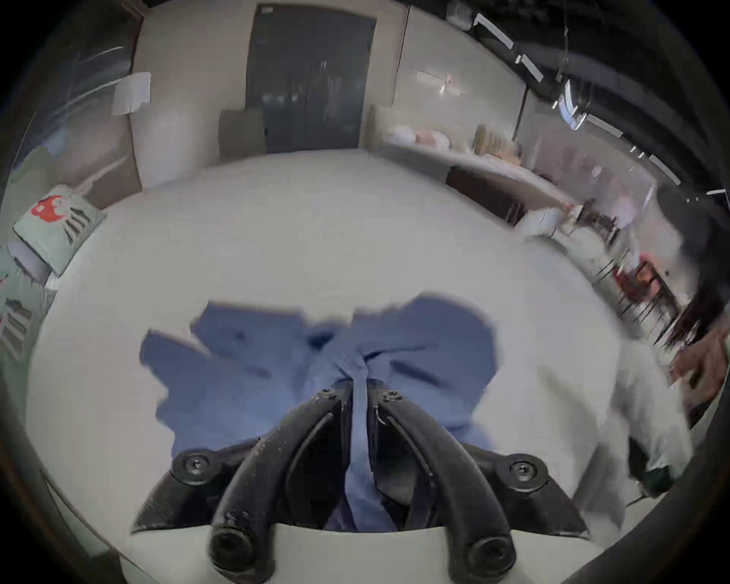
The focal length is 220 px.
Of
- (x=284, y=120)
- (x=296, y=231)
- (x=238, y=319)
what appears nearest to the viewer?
(x=238, y=319)

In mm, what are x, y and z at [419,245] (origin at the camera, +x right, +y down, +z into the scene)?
(99, -86, 383)

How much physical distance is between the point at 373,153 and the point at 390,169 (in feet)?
6.989

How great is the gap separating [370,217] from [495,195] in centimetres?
138.3

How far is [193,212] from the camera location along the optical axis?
1.360 feet

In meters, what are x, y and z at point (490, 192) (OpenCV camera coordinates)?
(0.924, -0.734, 1.320)

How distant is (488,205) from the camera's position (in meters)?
1.363

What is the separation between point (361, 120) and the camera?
7.469 feet

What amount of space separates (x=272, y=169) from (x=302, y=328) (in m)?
0.760

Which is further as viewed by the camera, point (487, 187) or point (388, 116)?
point (388, 116)

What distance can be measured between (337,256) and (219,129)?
1.745 metres

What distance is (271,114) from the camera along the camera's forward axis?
173.4 cm

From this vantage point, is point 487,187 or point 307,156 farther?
point 487,187

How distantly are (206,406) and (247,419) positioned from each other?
0.046 m

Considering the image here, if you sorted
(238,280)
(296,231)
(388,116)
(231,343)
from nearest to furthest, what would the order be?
(231,343), (238,280), (296,231), (388,116)

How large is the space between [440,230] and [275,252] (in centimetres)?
33.9

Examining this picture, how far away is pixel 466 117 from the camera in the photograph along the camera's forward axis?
271.6cm

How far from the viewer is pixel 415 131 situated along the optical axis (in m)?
2.191

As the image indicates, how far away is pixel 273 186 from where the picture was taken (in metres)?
0.549

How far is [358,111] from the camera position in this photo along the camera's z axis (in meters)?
2.161

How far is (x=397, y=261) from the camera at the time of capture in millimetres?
338

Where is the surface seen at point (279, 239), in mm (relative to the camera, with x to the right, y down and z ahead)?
(-147, -91, 349)

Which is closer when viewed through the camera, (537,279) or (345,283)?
(345,283)
